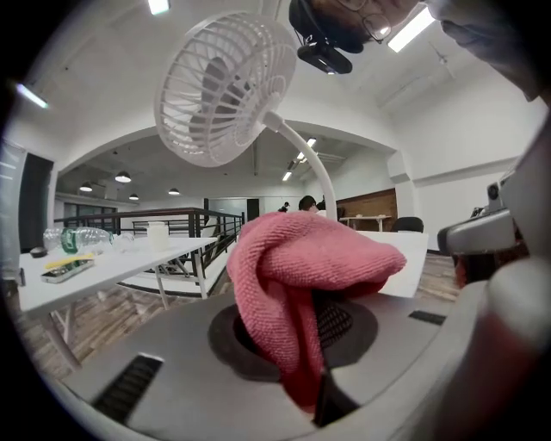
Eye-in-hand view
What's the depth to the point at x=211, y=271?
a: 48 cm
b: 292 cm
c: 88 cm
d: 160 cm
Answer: d
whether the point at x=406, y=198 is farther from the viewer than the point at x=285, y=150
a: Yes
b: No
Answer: b
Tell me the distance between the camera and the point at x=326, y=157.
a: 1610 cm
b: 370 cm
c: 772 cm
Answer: b
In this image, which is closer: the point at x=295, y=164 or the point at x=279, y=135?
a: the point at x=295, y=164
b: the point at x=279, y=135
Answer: b
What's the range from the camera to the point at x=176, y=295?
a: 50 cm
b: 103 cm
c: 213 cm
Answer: b
